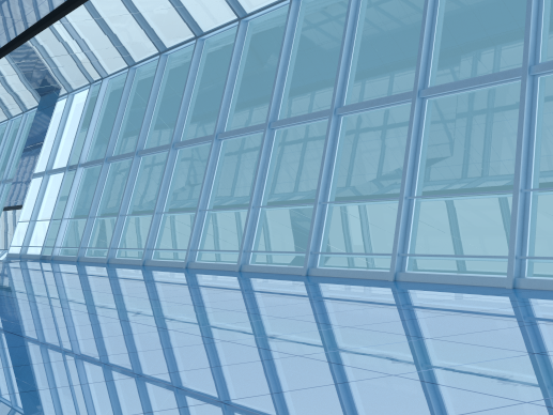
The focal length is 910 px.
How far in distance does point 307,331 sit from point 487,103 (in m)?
43.7

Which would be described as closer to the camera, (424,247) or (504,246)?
(424,247)

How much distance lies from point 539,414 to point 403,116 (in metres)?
42.2

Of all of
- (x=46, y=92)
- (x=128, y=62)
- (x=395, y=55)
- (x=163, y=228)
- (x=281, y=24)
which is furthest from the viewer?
(x=395, y=55)

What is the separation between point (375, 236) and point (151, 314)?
34867 millimetres

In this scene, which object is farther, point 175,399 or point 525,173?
point 525,173

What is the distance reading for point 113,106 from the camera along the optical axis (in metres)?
42.4

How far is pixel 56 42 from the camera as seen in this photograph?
15064mm

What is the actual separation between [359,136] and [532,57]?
109 feet

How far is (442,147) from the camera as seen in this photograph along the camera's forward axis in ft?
154

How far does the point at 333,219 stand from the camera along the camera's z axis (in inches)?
1646

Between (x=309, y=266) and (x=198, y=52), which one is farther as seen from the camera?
(x=198, y=52)

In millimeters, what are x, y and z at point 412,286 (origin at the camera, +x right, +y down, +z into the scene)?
(1495, 794, 10940)

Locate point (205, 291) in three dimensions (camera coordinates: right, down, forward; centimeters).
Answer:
(-83, 91, 1155)

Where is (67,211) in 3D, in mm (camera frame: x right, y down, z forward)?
(-5280, 74, 24180)

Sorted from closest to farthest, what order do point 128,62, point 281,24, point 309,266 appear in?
1. point 309,266
2. point 128,62
3. point 281,24

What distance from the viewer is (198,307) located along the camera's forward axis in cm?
958

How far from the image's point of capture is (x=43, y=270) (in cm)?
1879

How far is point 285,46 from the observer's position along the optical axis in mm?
15852

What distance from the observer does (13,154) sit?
31426 millimetres

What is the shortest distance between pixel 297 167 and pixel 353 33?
26.9m

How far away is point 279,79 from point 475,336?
31.7ft

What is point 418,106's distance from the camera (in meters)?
12.2
